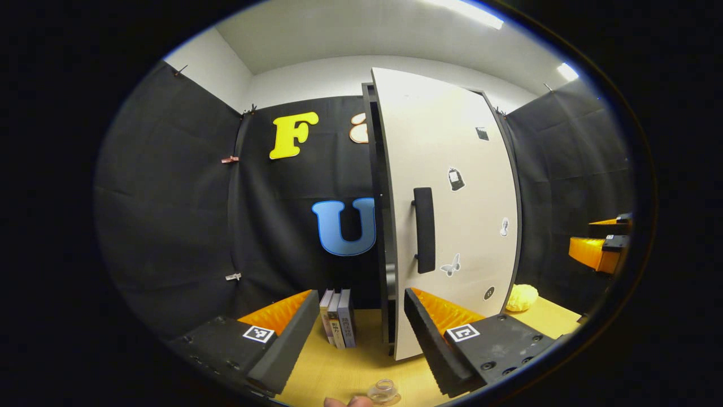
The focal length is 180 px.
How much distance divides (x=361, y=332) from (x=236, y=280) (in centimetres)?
70.5

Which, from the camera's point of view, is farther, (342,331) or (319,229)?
(319,229)

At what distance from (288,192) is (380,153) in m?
0.61

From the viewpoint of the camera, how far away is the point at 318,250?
2.674 ft

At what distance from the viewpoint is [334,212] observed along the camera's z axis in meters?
0.83

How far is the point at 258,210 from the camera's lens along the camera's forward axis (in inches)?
32.23

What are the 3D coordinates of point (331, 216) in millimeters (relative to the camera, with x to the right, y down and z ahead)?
(-133, 56, 825)

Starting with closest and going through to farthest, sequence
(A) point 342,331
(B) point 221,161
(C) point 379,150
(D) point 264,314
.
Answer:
(D) point 264,314 < (C) point 379,150 < (A) point 342,331 < (B) point 221,161

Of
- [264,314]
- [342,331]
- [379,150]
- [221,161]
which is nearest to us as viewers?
[264,314]

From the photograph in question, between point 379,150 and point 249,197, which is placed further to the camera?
point 249,197

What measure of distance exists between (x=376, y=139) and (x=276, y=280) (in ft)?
2.91

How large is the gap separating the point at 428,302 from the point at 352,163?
0.81 m

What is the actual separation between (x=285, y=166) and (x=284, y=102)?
1.712ft

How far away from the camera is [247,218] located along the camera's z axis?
0.82 metres

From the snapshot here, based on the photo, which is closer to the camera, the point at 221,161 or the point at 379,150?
the point at 379,150

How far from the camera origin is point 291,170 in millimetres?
849

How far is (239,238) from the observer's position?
0.79 m

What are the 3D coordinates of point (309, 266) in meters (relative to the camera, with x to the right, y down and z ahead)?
(-0.245, 0.334, 0.803)

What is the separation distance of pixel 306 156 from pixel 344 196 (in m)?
0.31

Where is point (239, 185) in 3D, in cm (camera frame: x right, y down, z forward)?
(-65.5, -12.5, 81.8)

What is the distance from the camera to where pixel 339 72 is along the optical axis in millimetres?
930

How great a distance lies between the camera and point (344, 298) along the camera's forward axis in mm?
517

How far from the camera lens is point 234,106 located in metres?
0.81
